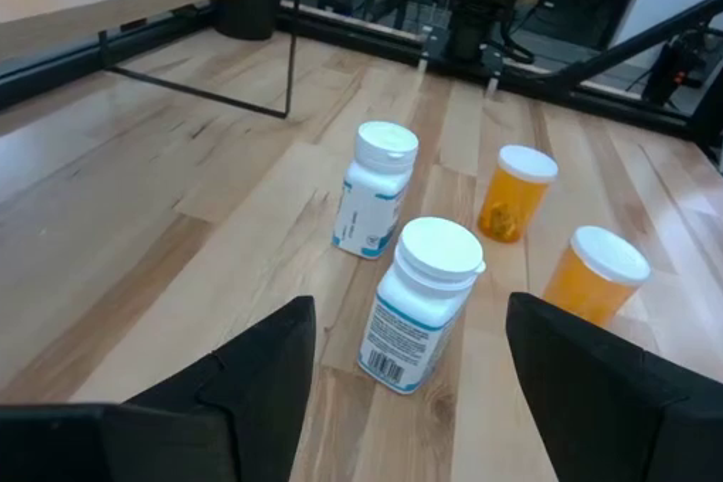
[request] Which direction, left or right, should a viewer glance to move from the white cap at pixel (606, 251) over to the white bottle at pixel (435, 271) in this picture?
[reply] left
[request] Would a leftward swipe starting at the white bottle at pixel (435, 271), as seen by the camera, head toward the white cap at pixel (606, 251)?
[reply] no
